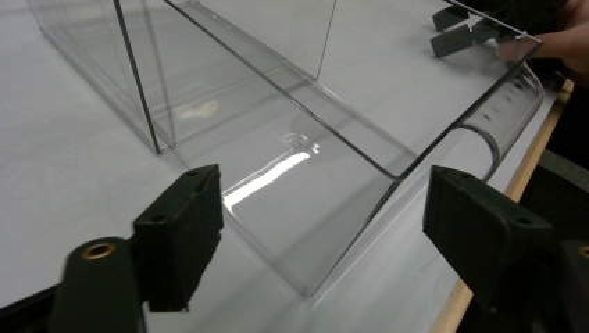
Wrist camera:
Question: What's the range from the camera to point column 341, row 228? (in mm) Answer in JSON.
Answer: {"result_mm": 177}

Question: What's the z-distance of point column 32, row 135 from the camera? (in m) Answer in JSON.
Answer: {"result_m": 0.187}

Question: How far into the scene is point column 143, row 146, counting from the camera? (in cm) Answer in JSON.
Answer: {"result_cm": 19.5}

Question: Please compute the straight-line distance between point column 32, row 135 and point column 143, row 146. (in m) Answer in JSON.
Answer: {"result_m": 0.067}

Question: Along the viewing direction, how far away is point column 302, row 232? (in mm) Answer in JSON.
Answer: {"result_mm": 171}

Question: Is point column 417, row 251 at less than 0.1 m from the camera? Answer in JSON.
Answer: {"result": false}

